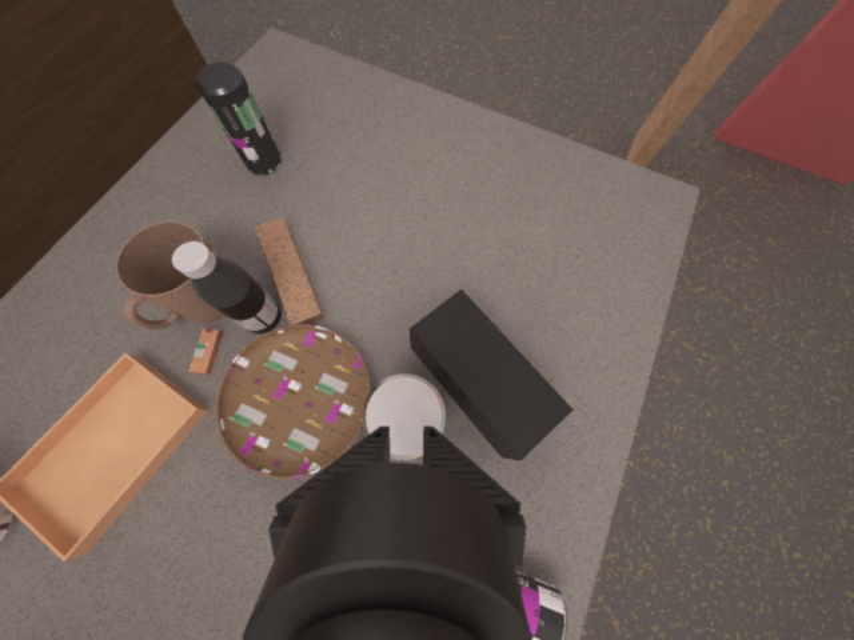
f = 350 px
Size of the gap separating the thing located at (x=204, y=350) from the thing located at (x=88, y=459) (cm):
2.2
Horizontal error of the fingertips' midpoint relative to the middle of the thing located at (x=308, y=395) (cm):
14.2
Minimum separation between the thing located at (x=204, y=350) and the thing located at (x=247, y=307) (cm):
2.5
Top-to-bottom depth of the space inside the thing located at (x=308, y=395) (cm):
1.6
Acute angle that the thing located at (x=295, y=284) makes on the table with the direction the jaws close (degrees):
65
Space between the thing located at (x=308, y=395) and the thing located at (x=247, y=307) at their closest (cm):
1.0
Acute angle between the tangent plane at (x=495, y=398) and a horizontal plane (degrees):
0
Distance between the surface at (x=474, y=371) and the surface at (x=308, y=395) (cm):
19.9
